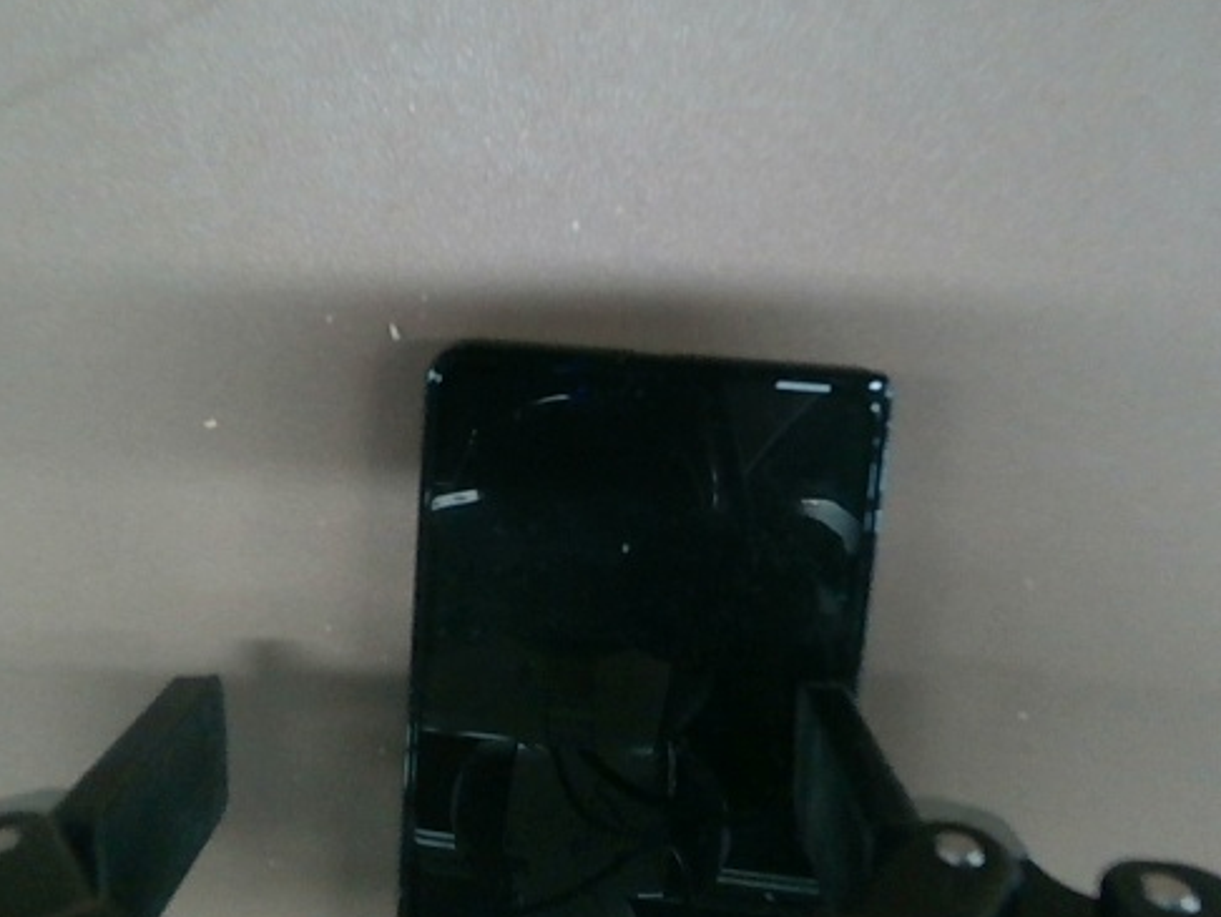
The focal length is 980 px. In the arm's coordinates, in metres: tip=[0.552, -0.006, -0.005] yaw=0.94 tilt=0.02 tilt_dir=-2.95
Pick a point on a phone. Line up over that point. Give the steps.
Phone: at (646, 526)
Spot straight below the gripper: (520, 707)
Error right in the image ~ 0.020 m
Error up in the image ~ 0.035 m
Image right, in the arm's axes = (cos(yaw), sin(yaw)) = (cos(0.94), sin(0.94)) = (0.590, 0.808)
Image up, in the arm's axes = (-sin(yaw), cos(yaw)) = (-0.808, 0.590)
Move = error right * image right + error up * image up = 0.020 * (0.590, 0.808) + 0.035 * (-0.808, 0.590) = (-0.016, 0.037) m
New position = tip + move = (0.552, -0.006) + (-0.016, 0.037) = (0.536, 0.031) m
Length of the move = sqrt((-0.016)**2 + 0.037**2) = 0.040 m
Lined up before moving (within 0.02 m)? 0.040 >= 0.02, so no
